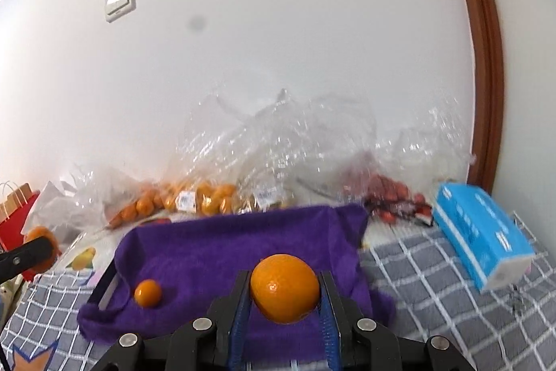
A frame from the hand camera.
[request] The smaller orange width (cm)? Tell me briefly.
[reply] 2.9 centimetres
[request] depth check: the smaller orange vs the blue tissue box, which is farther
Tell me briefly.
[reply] The blue tissue box is farther.
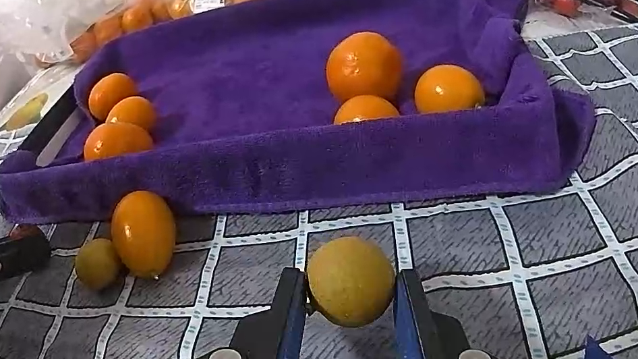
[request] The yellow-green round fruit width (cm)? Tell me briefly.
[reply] 2.4 centimetres
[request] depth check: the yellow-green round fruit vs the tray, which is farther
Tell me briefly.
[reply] The tray is farther.
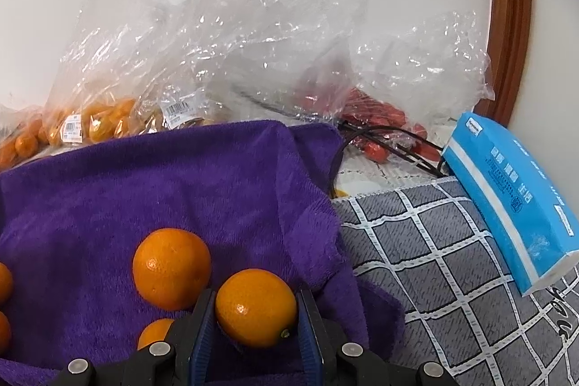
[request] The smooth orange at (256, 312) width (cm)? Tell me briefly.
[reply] 3.1 centimetres
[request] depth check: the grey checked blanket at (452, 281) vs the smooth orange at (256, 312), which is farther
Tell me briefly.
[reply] The grey checked blanket is farther.
